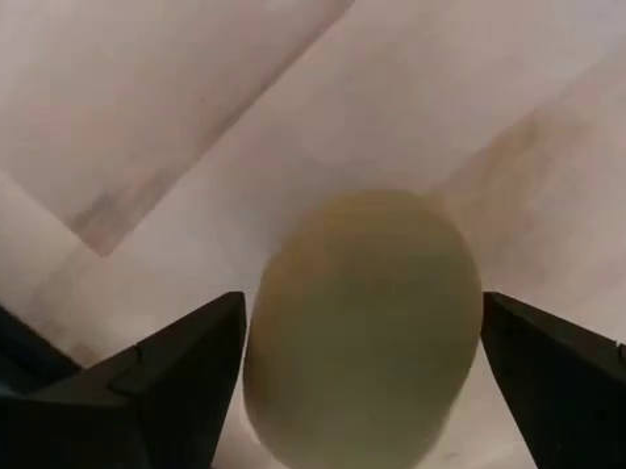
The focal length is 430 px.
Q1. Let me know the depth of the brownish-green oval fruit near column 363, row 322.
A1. Around 90 mm.

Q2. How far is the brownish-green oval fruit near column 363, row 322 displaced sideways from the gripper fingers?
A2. Left: 2 mm.

